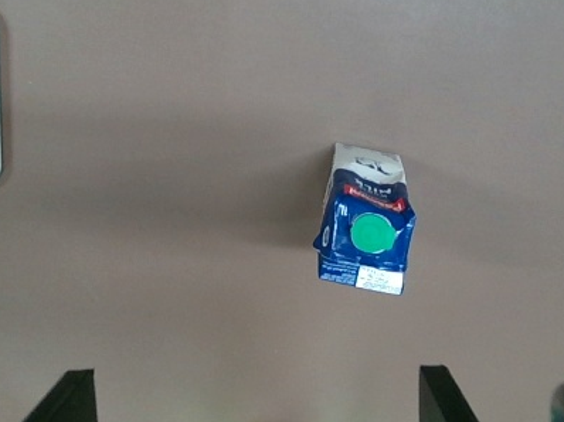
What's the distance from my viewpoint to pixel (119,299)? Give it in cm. 70.3 cm
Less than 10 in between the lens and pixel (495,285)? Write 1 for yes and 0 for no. 0
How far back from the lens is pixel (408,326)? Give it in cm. 68.7 cm
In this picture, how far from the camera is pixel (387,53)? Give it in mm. 592 mm
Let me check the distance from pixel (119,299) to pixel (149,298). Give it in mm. 39 mm
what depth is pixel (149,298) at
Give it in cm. 69.9 cm
